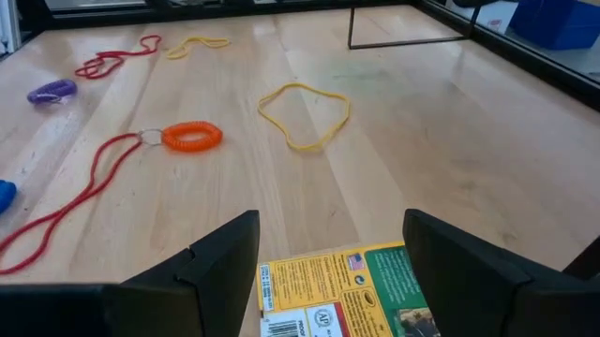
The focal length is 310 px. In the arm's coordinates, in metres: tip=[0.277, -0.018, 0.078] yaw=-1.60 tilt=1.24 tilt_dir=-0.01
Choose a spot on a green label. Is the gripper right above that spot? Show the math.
Green label: pixel (407, 312)
Going straight down, the gripper lands at: (328, 324)
Offset right in the image: about 0.043 m
Offset up in the image: about 0.006 m
Image right, in the arm's axes = (cos(yaw), sin(yaw)) = (cos(-1.60), sin(-1.60)) = (-0.029, -1.000)
Image up, in the arm's axes = (-sin(yaw), cos(yaw)) = (1.000, -0.029)
Move = offset right * image right + offset up * image up = 0.043 * (-0.029, -1.000) + 0.006 * (1.000, -0.029) = (0.005, -0.043) m
New position = tip + move = (0.277, -0.018) + (0.005, -0.043) = (0.282, -0.061) m
Distance to move = sqrt(0.005^2 + (-0.043)^2) = 0.043 m
Lined up (within 0.02 m)? 0.043 >= 0.02, so no
